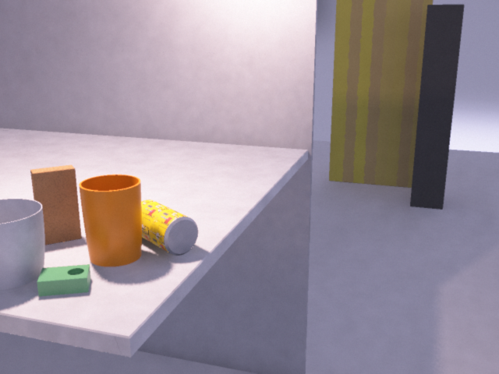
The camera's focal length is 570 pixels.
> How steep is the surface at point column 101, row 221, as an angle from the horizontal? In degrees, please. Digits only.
88
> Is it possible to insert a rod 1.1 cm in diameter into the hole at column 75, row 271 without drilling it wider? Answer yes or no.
yes
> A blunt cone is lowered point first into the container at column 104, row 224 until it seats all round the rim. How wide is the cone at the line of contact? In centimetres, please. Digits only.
8.9
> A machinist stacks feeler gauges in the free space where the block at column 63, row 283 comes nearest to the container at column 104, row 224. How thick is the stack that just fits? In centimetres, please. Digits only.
3.9
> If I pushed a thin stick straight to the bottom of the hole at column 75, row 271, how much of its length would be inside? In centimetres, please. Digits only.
0.8
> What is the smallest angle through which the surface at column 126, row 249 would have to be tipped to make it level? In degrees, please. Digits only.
86
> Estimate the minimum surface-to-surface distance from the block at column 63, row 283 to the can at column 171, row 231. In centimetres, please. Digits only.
11.9
